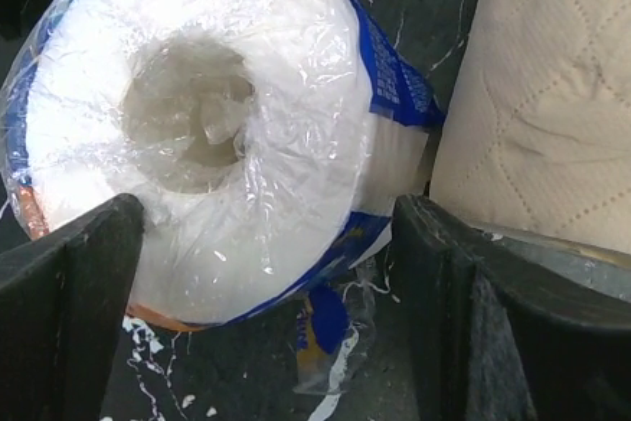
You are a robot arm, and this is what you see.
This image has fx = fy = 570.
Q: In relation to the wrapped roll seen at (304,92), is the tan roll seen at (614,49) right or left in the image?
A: right
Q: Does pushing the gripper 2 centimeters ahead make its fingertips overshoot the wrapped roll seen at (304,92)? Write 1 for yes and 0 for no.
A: 1
